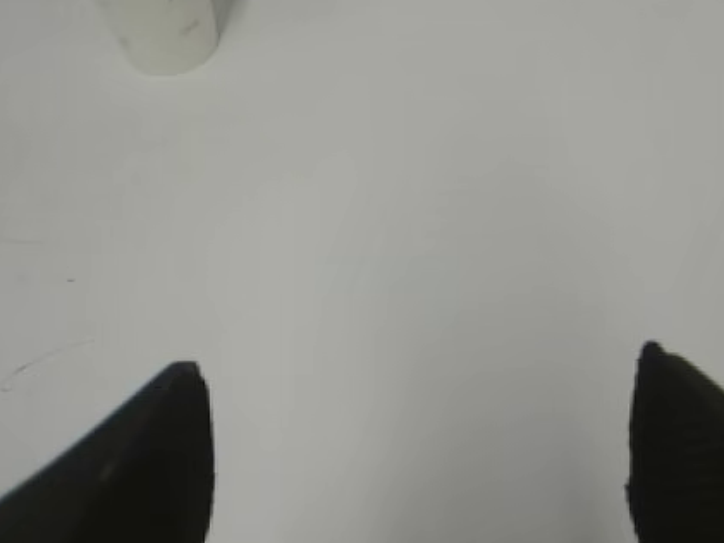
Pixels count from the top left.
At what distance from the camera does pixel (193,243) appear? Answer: 0.414 metres
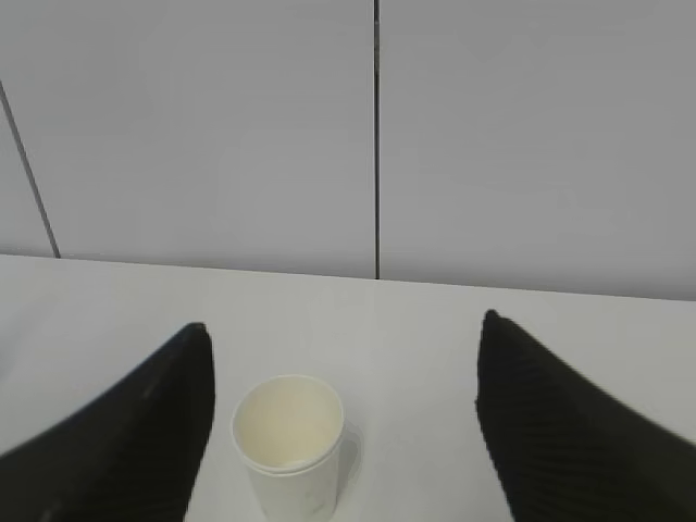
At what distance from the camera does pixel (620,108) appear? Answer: 0.486 metres
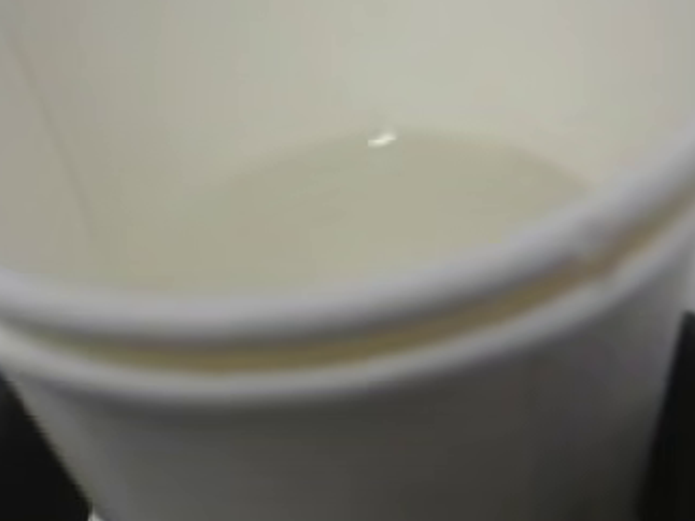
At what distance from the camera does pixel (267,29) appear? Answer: 0.117 metres
